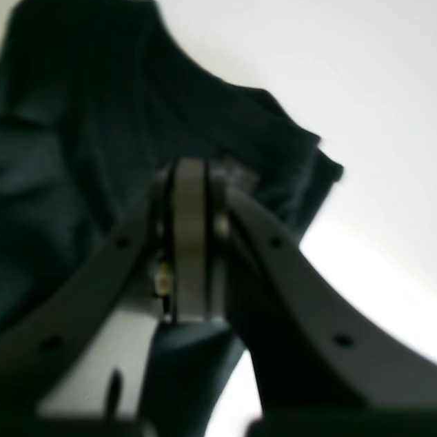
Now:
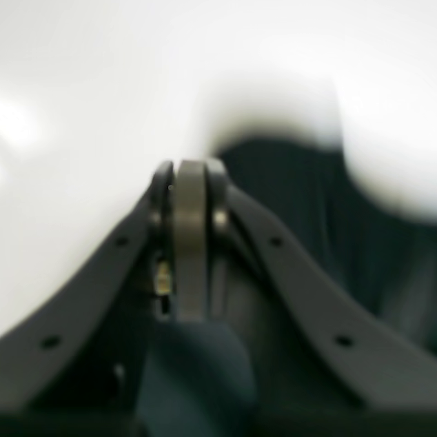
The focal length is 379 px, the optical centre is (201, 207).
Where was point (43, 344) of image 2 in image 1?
on the gripper
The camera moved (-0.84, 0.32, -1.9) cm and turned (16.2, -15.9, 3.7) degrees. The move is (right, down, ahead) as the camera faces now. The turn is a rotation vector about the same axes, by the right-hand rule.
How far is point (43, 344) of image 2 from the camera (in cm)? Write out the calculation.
Match in image 1: it moves with the camera, so can't triangulate
Estimated depth ~ 5.9 cm
